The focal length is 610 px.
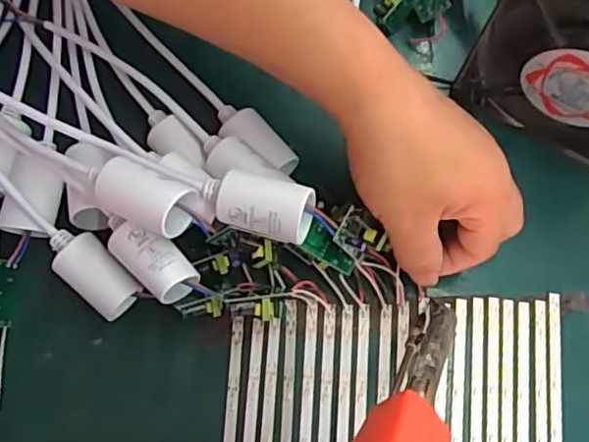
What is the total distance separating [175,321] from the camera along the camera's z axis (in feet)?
1.118

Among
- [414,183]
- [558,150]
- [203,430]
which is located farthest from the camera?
[558,150]

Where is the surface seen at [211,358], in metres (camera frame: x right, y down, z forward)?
(-0.046, 0.076, 0.336)

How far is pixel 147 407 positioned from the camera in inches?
12.85

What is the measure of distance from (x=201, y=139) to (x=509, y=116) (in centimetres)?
19.2

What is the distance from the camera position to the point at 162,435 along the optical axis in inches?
12.60

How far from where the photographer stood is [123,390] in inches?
12.95

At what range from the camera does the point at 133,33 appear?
379mm

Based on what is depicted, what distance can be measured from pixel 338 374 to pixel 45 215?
182 mm

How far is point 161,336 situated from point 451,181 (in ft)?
0.585

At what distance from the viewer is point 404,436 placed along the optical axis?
21.3 cm

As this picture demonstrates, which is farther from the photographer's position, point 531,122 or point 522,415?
point 531,122

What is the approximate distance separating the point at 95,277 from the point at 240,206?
9.2 centimetres

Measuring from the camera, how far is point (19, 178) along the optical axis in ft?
1.099

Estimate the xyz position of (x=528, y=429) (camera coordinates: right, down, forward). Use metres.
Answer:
(0.127, 0.113, 0.328)

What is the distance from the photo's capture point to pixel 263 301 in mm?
309

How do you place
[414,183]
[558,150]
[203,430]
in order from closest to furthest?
1. [414,183]
2. [203,430]
3. [558,150]

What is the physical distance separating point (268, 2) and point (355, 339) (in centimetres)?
18.3

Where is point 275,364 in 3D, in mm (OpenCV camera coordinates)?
(-10, 79, 333)

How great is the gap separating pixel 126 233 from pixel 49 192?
6.3cm

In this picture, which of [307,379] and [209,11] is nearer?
[209,11]

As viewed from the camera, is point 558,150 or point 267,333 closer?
point 267,333

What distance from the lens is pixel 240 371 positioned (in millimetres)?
332
